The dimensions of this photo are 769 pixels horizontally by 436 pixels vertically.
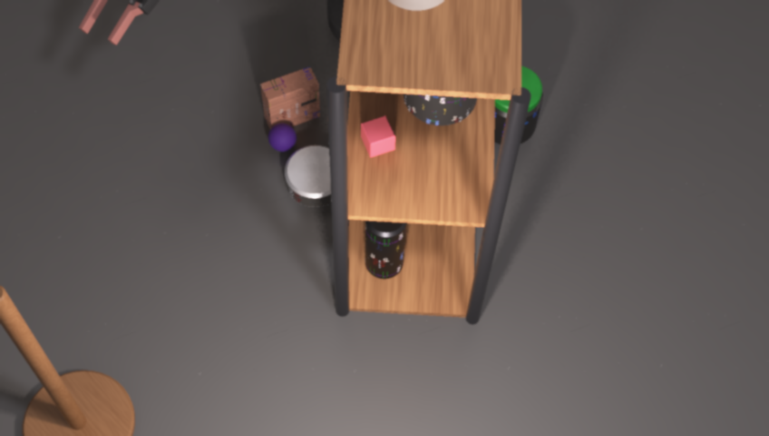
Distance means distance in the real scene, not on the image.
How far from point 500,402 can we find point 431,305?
0.16 metres

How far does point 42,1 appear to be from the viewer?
183.7 centimetres

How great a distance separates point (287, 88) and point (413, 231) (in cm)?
26.4

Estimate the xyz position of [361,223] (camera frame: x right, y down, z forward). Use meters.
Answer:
(-0.032, 0.008, 1.661)

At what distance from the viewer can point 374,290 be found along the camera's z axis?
1.61 meters

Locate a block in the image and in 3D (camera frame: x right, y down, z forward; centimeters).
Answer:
(377, 136), at (-0.8, -9.4, 138.1)

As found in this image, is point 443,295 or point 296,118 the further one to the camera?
point 296,118

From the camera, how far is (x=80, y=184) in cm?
169.0

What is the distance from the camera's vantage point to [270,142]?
1699 mm

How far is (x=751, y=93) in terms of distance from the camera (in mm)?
1786

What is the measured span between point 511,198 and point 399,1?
1.904 feet

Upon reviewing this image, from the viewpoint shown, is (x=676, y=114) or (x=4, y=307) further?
(x=676, y=114)

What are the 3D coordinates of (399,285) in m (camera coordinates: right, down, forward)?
(0.020, 0.091, 1.618)

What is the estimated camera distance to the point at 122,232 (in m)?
1.66

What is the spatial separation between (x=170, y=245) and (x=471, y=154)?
477 millimetres

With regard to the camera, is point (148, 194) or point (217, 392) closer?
point (217, 392)

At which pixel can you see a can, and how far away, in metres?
[309,176], 1.664 metres

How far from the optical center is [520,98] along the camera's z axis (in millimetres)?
1130

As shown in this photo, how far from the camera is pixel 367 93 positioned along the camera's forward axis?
1445mm
